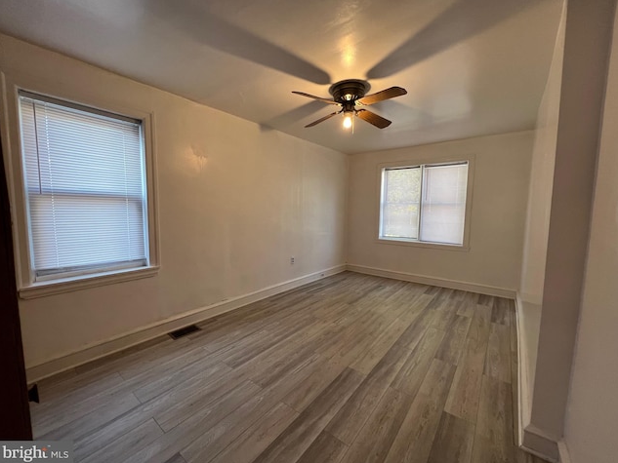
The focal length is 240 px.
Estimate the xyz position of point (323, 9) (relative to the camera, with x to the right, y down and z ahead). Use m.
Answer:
(0.09, -1.31, 1.43)

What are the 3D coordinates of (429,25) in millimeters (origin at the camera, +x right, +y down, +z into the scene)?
(756, -1296, 1532)

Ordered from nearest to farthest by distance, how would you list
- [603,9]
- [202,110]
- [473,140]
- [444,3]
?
[603,9]
[444,3]
[202,110]
[473,140]

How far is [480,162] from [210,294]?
14.4 ft

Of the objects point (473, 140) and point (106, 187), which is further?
point (473, 140)

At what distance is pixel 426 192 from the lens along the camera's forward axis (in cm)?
439

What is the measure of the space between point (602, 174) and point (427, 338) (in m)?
2.00

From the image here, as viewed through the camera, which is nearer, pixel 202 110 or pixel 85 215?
pixel 85 215

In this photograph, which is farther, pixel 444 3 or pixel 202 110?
pixel 202 110

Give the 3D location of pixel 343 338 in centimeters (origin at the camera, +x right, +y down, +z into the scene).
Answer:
(35, 111, 251)

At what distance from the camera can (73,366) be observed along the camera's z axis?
6.64ft

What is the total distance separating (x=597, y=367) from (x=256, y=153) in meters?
3.45

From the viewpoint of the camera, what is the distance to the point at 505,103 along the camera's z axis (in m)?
2.61

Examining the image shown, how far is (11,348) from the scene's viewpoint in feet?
2.75

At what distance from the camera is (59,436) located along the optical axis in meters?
1.41

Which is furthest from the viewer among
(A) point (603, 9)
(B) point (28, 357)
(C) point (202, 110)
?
(C) point (202, 110)

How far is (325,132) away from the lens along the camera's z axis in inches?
145

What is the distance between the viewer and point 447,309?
327 cm

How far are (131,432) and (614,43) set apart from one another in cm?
310

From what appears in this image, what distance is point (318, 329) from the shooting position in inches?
105

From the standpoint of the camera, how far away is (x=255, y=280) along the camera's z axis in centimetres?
351

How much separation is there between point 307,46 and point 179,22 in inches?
32.9

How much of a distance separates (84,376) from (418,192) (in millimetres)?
4925
